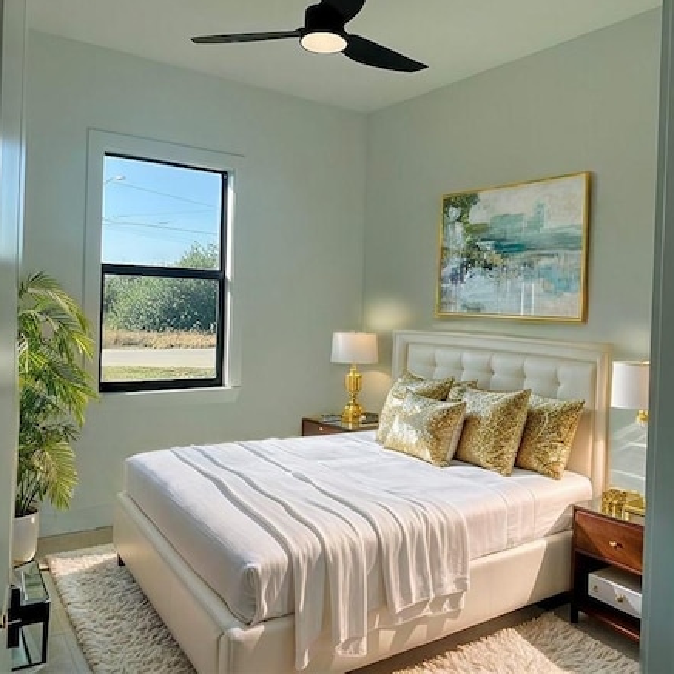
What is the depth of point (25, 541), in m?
2.932
